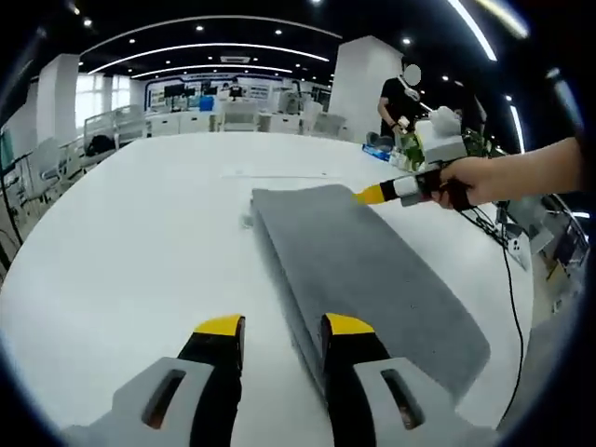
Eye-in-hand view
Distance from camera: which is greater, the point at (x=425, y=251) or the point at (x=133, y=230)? The more distant is the point at (x=425, y=251).
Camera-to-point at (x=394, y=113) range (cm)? It's roughly 120.6 centimeters from the lens.
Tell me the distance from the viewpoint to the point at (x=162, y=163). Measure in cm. Roughly 41.1 centimeters.
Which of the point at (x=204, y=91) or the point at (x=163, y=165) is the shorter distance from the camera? The point at (x=163, y=165) is the nearer one.
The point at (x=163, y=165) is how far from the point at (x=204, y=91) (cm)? About 563.1 centimeters, straight-line.
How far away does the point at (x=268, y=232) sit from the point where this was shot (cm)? That's 23.1 centimeters.
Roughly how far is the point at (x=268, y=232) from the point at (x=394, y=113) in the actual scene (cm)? The distance is about 155.9 centimeters.
